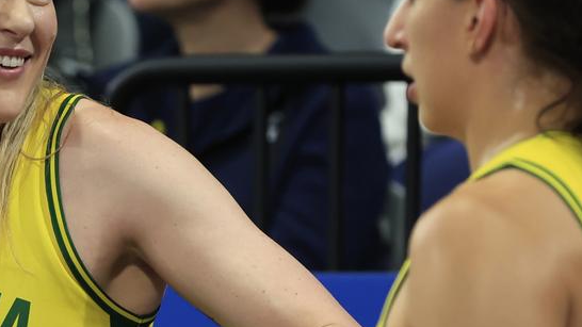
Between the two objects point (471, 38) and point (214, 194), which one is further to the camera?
point (214, 194)

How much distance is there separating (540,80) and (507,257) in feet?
0.98

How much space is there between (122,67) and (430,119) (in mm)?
4448

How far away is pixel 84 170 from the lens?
14.1 ft

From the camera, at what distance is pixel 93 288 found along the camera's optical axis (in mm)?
4239

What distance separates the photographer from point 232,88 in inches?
301

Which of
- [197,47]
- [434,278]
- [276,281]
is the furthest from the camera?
[197,47]

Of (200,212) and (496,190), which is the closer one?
(496,190)

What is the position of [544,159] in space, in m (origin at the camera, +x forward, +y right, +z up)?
(3.13, 0.22, 0.00)

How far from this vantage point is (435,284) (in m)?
3.01

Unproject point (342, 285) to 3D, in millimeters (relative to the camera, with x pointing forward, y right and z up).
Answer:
(6472, 94, -223)

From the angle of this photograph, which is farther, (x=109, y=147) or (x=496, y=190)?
(x=109, y=147)

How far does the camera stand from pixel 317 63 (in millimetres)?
6831

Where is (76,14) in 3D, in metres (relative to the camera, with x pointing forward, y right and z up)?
(10.30, -0.62, 0.43)

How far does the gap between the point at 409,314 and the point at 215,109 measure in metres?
4.54

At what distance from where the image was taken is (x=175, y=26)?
29.2ft

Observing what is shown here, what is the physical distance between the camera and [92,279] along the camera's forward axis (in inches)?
167

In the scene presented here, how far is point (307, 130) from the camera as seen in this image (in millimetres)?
7400

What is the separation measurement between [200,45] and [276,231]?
1.44m

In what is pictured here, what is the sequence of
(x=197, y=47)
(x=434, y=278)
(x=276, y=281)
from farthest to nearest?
(x=197, y=47), (x=276, y=281), (x=434, y=278)

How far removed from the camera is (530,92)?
3.23 meters

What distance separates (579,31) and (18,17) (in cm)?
130

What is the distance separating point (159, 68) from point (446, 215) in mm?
3858
